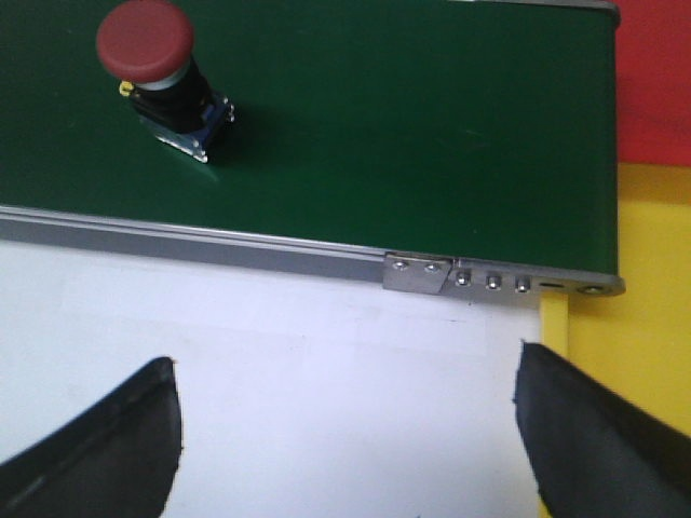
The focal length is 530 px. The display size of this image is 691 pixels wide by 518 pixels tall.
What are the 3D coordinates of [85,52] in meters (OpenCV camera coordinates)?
(-0.144, -0.109, 0.302)

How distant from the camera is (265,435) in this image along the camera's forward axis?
302 millimetres

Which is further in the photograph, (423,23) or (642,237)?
(642,237)

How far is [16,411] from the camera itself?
314 millimetres

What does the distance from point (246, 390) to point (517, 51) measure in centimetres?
24.2

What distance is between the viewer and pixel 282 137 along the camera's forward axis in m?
0.280

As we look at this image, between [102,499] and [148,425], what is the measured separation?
0.017 meters

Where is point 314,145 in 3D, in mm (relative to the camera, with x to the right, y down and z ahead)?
(-14, -53, 278)

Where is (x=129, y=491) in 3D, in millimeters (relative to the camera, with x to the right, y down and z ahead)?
(-36, 41, 89)

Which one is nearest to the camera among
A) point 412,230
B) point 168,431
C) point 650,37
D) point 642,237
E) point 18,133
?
point 168,431

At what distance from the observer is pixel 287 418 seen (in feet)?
0.997

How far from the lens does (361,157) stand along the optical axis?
0.275 m

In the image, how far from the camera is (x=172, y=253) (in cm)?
33.8

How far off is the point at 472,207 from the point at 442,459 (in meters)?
0.139

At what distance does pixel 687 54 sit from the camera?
1.177ft

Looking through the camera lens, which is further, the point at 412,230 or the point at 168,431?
the point at 412,230

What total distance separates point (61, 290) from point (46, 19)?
16.1 centimetres

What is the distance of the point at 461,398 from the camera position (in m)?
0.302

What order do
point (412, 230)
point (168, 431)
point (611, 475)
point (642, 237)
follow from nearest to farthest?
point (611, 475) < point (168, 431) < point (412, 230) < point (642, 237)

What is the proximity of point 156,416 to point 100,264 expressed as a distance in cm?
26.8

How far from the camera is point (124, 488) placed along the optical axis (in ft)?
0.289

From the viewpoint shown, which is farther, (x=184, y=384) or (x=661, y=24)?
(x=661, y=24)

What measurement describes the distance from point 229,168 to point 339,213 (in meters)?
0.063
